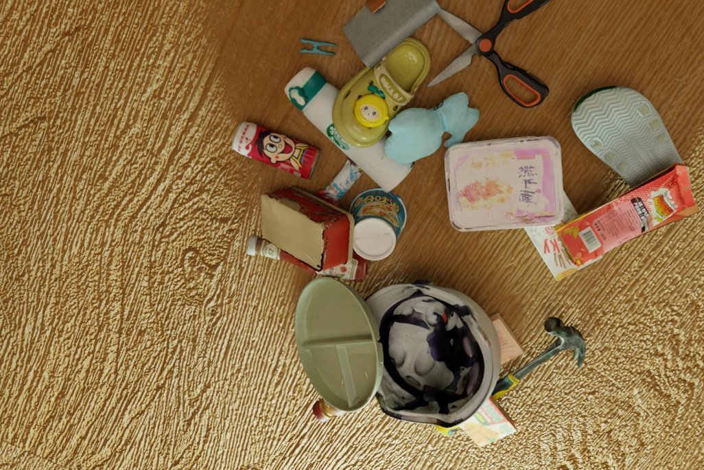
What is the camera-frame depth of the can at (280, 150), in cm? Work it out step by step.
Opposite edges: (234, 134), (315, 165)
Real span parallel to the image plane ≈ 13.7 cm
Apparent span = √((315 − 234)² + (165 − 134)²) = 87 px
Focal length ≈ 630 px
Distance = focal length × real span / apparent span = 630 × 13.7 / 87 = 99.2 cm
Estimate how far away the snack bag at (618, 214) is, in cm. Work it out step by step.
Opposite edges: (563, 246), (690, 185)
Real span parallel to the image plane ≈ 21.5 cm
Apparent span = √((690 − 563)² + (246 − 185)²) = 141 px
Distance = focal length × real span / apparent span = 630 × 21.5 / 141 = 96.1 cm
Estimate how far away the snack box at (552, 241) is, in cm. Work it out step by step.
Opposite edges: (562, 195), (601, 258)
Real span parallel to the image plane ≈ 12.1 cm
Apparent span = √((601 − 562)² + (258 − 195)²) = 74 px
Distance = focal length × real span / apparent span = 630 × 12.1 / 74 = 103.0 cm
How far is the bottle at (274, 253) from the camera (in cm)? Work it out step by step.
Opposite edges: (246, 246), (365, 272)
Real span parallel to the image plane ≈ 20.6 cm
Apparent span = √((365 − 246)² + (272 − 246)²) = 122 px
Distance = focal length × real span / apparent span = 630 × 20.6 / 122 = 106.4 cm
